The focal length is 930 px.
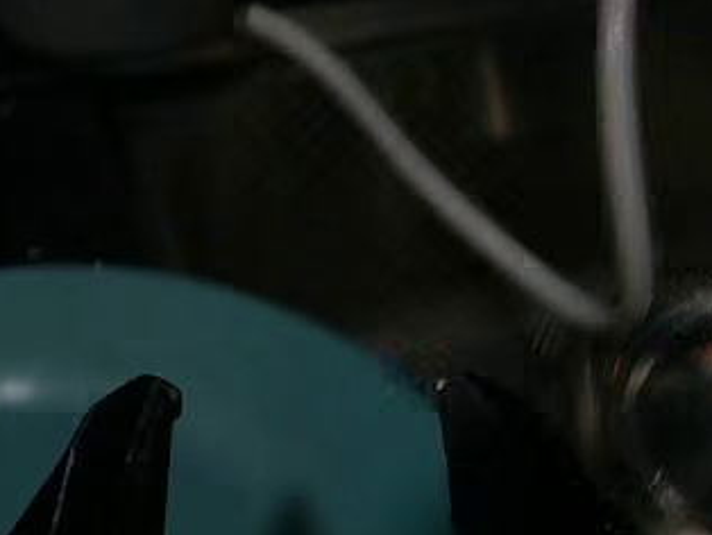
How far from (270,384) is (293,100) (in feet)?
0.751

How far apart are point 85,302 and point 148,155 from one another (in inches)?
6.14

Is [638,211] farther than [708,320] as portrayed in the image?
No

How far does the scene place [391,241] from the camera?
0.469 meters

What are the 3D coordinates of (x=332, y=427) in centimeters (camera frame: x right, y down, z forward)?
(-0.5, 3.4, 20.0)

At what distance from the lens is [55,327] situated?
0.721 feet

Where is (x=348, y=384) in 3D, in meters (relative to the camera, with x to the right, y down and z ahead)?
(-0.002, 0.026, 0.205)

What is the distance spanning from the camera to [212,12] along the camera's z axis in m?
0.381

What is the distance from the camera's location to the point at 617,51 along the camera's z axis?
13.57 inches

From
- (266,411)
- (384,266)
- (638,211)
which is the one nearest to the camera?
(266,411)

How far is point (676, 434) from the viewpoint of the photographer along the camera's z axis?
0.465m

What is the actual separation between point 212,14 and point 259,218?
9.2 cm

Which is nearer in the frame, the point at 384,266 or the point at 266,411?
the point at 266,411

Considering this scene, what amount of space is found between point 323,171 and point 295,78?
0.146ft

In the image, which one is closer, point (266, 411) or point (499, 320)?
point (266, 411)

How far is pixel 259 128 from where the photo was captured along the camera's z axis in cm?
40.8

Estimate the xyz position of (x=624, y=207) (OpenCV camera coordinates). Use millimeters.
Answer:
(97, -22, 351)

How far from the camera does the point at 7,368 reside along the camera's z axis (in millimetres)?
215

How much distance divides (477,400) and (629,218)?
0.888 feet

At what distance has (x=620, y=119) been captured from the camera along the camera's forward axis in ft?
1.133

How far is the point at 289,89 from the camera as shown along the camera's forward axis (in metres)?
0.414

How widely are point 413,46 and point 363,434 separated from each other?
10.80 inches

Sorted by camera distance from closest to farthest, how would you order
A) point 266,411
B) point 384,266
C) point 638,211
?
point 266,411
point 638,211
point 384,266
